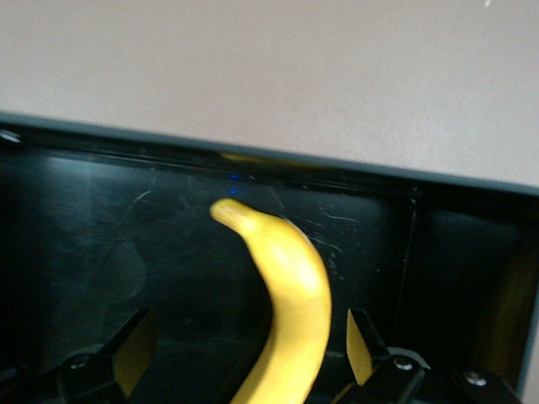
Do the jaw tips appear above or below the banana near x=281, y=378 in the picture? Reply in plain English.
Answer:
In the picture, the jaw tips are above the banana near x=281, y=378.
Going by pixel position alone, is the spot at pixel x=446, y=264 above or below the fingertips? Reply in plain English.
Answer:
In the picture, the spot at pixel x=446, y=264 is above the fingertips.
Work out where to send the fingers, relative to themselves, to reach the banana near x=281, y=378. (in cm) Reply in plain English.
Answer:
Move 1.6 cm to the right, 4.5 cm down and 2.9 cm forward.
